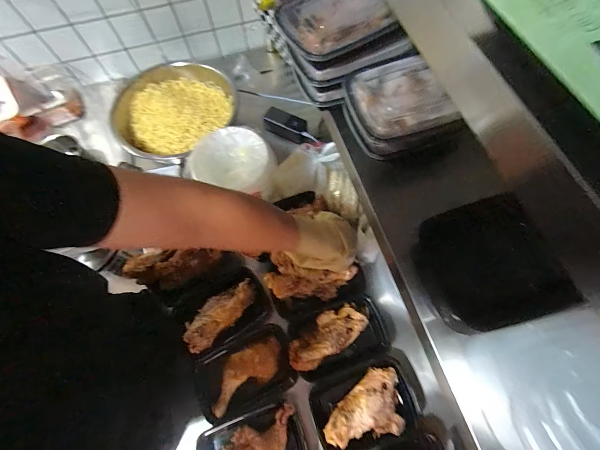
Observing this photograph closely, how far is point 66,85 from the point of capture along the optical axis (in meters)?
1.01

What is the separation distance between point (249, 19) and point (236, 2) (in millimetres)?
60

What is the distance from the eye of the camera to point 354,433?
552mm

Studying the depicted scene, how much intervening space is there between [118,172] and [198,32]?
94.9 cm

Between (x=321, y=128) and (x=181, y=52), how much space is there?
0.58 m

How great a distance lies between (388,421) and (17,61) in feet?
4.72

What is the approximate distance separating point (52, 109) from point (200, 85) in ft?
1.63

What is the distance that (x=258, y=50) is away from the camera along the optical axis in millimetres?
1063

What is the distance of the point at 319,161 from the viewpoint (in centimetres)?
74.6

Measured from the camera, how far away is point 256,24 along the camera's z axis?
1.03m

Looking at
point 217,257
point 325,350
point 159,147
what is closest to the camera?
point 325,350

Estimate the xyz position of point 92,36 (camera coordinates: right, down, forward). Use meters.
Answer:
(-0.652, -0.591, 0.907)

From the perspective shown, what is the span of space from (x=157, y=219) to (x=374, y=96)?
13.99 inches

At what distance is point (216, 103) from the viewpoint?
898 mm

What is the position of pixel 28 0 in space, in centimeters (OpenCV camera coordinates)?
(-72.0, -59.4, 76.6)

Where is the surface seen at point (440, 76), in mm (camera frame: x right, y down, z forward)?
(221, -233, 454)

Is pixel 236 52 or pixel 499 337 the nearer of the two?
pixel 499 337

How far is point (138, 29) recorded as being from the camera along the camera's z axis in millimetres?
933

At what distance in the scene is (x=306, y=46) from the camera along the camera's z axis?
17.03 inches

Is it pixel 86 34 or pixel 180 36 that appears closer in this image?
pixel 86 34

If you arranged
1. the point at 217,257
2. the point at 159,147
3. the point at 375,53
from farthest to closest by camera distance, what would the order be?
the point at 159,147, the point at 217,257, the point at 375,53

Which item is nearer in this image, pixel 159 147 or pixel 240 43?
pixel 159 147

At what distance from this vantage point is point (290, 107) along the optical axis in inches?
39.80
